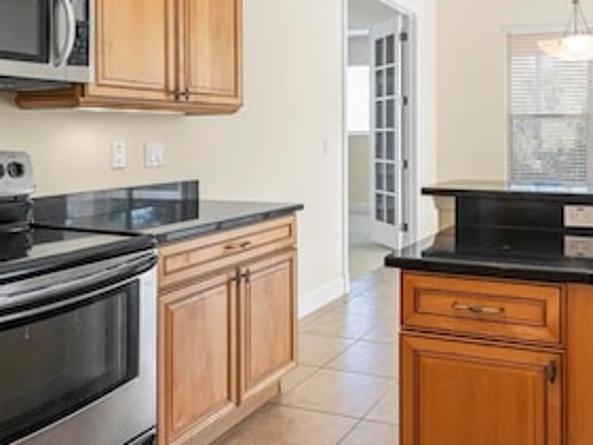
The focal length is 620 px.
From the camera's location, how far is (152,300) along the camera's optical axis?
2269mm

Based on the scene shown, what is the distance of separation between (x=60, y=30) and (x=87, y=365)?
1069mm

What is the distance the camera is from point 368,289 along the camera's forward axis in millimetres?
4907

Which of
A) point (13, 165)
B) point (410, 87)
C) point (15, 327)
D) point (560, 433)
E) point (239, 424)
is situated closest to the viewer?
point (560, 433)

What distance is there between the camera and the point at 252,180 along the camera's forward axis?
3.72m

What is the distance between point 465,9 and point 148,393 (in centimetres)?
556

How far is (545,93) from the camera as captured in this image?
6.10 meters

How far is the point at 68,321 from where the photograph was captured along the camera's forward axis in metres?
1.99

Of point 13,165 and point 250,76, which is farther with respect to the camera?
point 250,76

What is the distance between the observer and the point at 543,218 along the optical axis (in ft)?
6.72

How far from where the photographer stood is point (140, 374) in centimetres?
225

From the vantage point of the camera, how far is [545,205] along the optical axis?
2.04m

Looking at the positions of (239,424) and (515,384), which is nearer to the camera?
(515,384)

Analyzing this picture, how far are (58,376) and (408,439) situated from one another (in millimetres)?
1005

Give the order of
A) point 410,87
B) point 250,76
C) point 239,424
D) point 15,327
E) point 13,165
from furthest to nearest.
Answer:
point 410,87 → point 250,76 → point 239,424 → point 13,165 → point 15,327

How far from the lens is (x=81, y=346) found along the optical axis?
6.71ft

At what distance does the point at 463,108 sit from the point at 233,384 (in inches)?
187

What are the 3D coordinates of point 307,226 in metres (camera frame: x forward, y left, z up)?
(4.29, -0.10, -0.01)

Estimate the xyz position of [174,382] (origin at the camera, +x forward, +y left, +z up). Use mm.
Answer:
(2436, 401, -550)

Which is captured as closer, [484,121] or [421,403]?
[421,403]

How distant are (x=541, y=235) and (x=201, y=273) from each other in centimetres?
127

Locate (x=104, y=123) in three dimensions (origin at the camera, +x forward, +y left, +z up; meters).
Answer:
(2.83, 0.79, 0.44)

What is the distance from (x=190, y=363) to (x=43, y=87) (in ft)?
3.67
